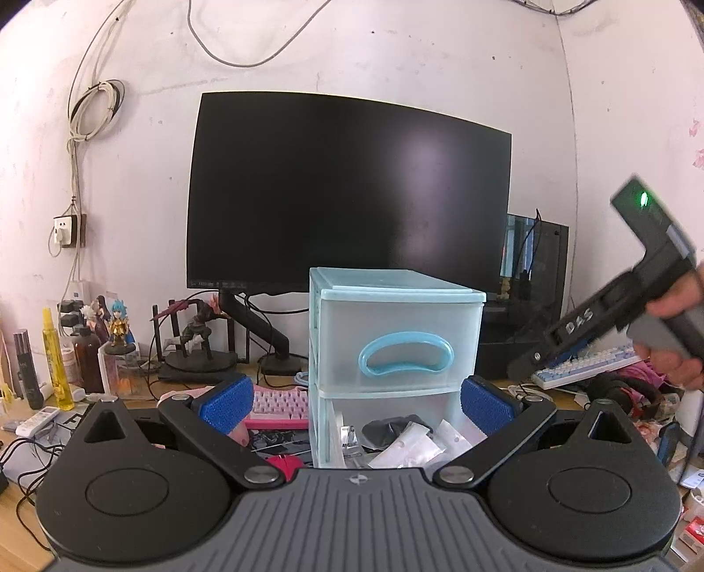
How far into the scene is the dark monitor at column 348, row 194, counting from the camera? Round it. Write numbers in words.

fifty-one centimetres

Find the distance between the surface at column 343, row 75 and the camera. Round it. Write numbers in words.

seventy-three centimetres

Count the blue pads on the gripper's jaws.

two

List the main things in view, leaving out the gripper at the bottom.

monitor, drawer unit, keyboards, figurines, cables, yellow bottle, wall outlet, handheld device, hand

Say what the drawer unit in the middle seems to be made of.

translucent plastic

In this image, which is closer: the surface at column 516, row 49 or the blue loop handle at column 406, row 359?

the blue loop handle at column 406, row 359

